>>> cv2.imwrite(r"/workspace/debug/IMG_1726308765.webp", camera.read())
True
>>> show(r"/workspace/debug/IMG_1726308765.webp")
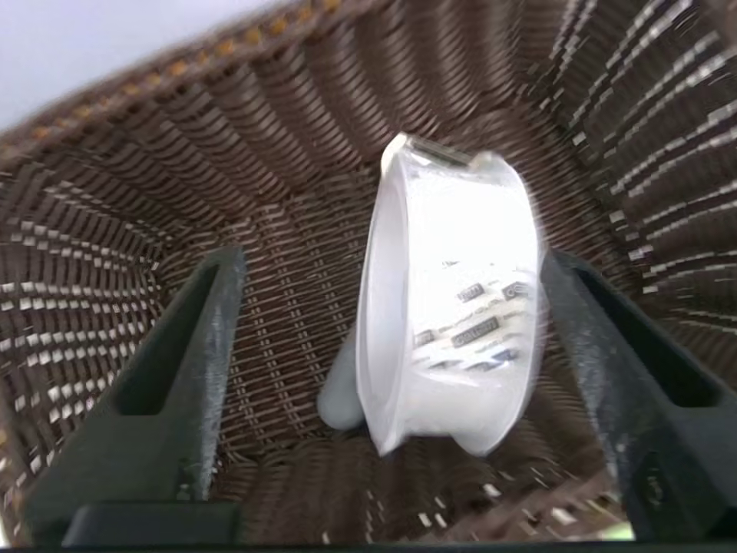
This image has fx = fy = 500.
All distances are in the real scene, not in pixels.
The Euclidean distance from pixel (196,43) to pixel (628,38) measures 16.4 centimeters.
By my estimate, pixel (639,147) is 20.9 centimeters from the camera.
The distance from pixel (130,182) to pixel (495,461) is 18.9 centimeters.
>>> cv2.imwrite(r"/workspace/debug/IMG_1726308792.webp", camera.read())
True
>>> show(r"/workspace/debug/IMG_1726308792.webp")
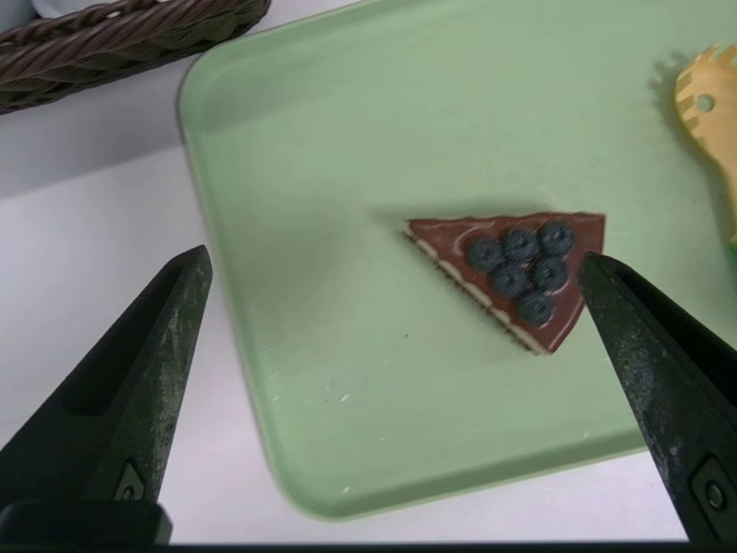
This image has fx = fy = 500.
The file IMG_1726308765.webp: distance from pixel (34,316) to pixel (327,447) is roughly 14.0 centimeters
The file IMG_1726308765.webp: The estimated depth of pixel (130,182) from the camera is 21.7 centimeters.
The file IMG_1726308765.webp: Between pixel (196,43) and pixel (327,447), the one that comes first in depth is pixel (196,43).
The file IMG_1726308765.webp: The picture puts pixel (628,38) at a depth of 19.4 centimeters.
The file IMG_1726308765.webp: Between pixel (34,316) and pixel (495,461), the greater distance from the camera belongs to pixel (34,316).
